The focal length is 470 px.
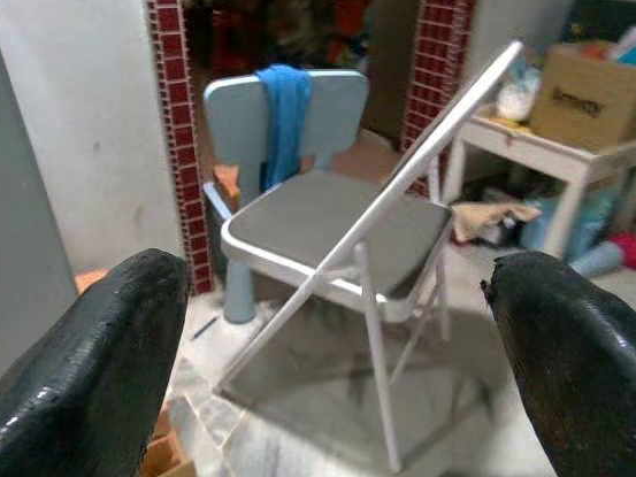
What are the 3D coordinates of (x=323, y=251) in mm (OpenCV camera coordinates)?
(10, 23, 845)

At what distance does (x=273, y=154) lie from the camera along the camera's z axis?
1.05 metres

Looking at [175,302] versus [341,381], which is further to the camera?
[341,381]

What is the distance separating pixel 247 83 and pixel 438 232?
495mm

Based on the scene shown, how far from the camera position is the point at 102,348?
0.06m

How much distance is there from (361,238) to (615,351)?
25.38 inches

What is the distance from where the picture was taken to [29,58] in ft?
2.96

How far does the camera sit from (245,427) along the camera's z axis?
99.8 centimetres

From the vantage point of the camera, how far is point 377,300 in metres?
0.77

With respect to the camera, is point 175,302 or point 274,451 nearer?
point 175,302

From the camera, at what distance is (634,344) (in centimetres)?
6.5

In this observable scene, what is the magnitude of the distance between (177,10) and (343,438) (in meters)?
0.99

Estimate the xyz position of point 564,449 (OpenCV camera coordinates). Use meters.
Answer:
(0.040, 0.034, 0.076)

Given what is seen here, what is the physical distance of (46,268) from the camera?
0.68 meters

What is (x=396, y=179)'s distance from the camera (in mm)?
663

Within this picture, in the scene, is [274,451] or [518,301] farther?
[274,451]

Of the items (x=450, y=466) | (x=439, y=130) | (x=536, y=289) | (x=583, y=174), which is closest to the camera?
(x=536, y=289)

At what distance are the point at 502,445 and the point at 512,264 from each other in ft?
3.44

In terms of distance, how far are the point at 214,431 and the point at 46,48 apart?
86.0cm

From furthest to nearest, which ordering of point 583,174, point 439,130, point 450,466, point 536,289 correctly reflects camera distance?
point 583,174 → point 450,466 → point 439,130 → point 536,289

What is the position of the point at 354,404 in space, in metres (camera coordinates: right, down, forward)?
(0.083, 0.378, 1.059)

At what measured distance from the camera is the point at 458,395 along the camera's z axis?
108.8cm

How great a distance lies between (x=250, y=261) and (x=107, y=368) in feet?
2.62
